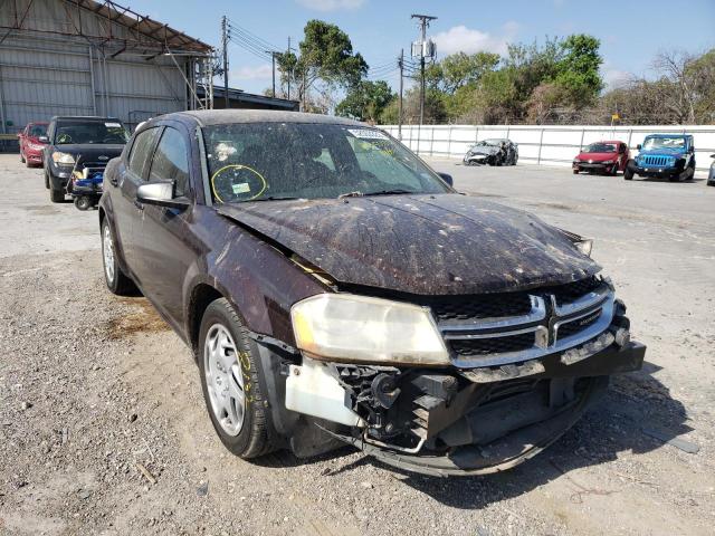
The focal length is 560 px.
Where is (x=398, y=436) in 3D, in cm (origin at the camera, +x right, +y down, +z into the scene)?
(16, 67, 224)

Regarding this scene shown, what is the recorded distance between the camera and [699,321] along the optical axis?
491 cm

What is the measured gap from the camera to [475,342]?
222cm

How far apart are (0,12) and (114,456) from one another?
35063mm

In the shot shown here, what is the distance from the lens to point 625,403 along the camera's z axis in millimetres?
3387

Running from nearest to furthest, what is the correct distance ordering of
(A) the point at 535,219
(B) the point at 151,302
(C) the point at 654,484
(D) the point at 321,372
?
(D) the point at 321,372
(C) the point at 654,484
(A) the point at 535,219
(B) the point at 151,302

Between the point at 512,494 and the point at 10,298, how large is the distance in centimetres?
471

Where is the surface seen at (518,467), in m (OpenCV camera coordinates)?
(0.78, 0.97, 2.72)

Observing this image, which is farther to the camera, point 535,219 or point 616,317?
point 535,219

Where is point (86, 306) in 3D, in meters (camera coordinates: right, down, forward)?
(-2.40, 0.34, 4.96)

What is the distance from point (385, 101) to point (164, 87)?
43.2m

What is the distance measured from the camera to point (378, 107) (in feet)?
236

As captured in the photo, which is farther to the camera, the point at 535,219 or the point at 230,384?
the point at 535,219

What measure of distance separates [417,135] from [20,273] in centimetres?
4016

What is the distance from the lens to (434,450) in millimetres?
2283

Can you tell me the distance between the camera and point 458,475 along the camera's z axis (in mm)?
2240

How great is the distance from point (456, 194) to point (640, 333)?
212cm

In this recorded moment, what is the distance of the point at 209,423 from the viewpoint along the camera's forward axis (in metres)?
3.08

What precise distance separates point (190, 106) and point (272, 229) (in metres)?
34.4

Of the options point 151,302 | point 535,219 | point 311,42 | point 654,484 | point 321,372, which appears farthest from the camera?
point 311,42

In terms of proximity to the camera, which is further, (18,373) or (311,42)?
(311,42)

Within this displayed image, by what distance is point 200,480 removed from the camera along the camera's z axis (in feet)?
8.54

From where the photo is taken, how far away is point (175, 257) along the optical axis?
3.24 metres
